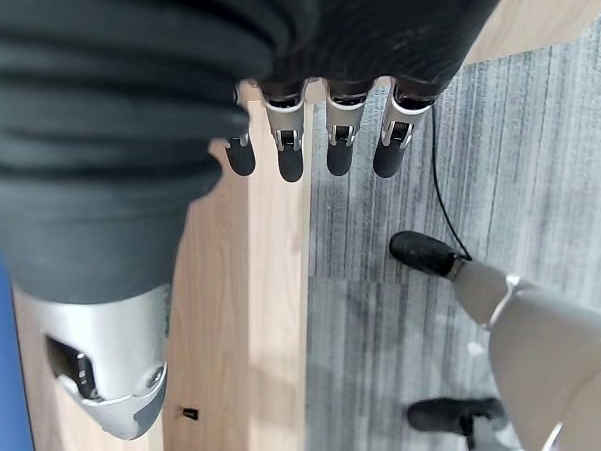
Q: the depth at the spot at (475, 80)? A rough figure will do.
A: 23 inches
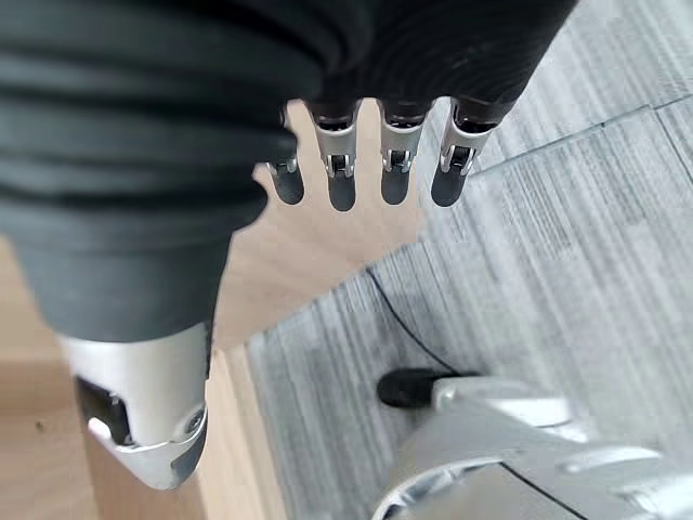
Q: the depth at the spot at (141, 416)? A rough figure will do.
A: 3 inches
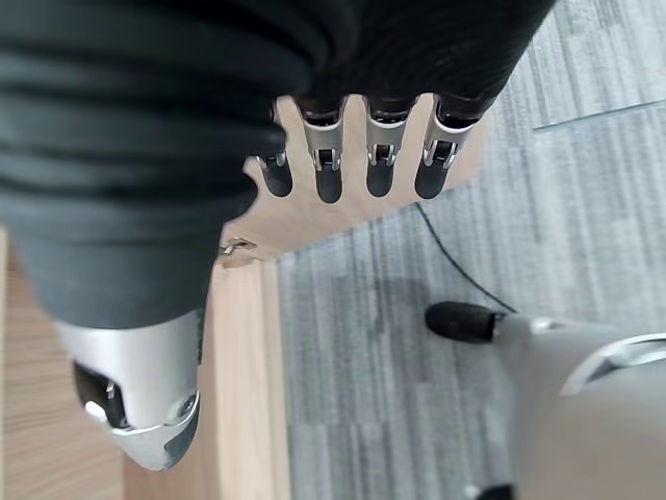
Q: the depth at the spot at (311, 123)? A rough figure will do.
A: 5 inches
